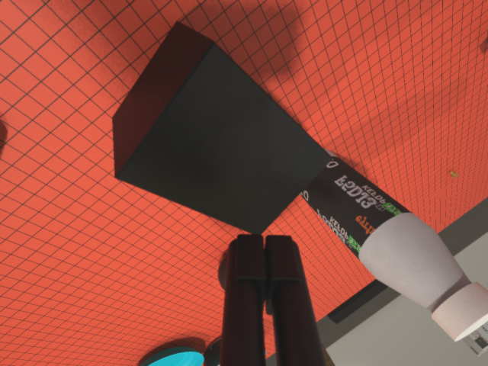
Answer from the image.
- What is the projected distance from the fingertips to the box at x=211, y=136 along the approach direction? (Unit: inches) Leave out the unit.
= 1.0
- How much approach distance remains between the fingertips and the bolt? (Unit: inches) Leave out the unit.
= 8.7
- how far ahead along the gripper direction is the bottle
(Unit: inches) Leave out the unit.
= 1.3
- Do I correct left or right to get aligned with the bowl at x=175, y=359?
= left
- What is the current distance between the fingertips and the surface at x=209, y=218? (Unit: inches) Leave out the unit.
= 4.8
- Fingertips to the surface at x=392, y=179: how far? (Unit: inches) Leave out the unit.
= 9.9
